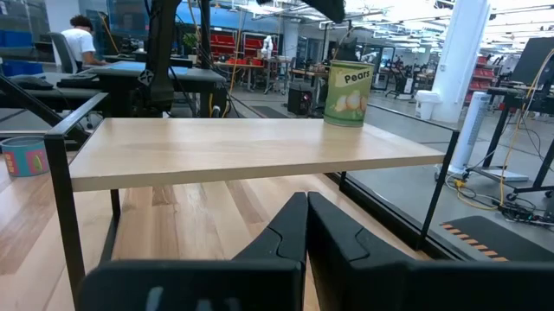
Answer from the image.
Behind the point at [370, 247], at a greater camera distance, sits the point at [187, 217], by 37.8 cm.
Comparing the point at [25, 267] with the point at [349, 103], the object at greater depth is the point at [349, 103].
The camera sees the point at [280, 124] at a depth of 40.2 cm.
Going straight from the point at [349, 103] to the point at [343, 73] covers 4.5 cm.
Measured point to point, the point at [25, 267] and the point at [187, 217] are 19.3 cm apart.
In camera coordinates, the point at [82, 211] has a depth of 41.7 cm.
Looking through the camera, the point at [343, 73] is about 42.1 cm away.
